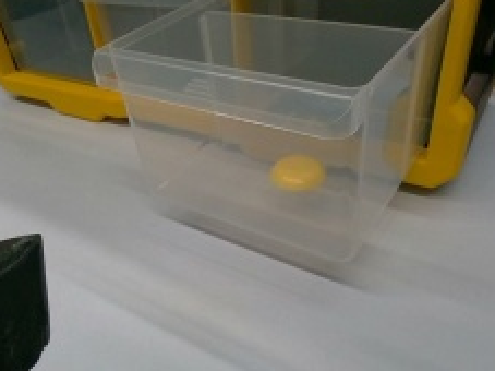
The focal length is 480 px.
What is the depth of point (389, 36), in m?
0.199
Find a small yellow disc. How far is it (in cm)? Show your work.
Location: (297, 175)
Opposite edges: (271, 173), (323, 173)
Size in pixels = 323 - 271 = 52 px
Real size: about 2.1 cm
Depth = focal length * real size / size in pixels = 480 * 2.1 / 52 = 19.4 cm
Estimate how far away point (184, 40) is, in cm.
24.1
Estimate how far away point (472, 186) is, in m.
0.267
